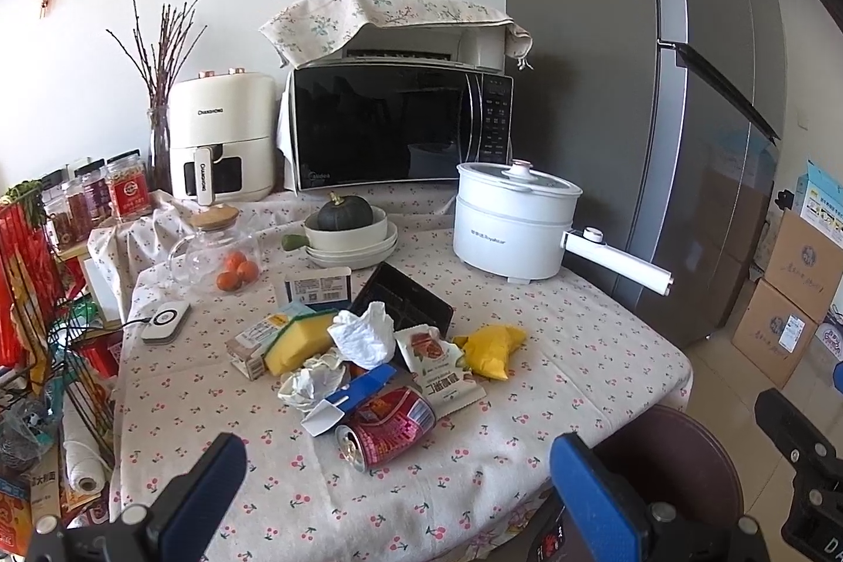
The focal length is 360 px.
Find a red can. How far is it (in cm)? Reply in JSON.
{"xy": [394, 420], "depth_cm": 32.8}
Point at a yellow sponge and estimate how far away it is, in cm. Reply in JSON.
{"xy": [302, 338], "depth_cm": 34.5}
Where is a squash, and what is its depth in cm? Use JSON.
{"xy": [345, 214], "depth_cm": 59.6}
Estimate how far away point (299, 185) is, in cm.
61.5
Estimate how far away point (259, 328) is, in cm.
41.9
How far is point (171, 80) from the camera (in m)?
0.578
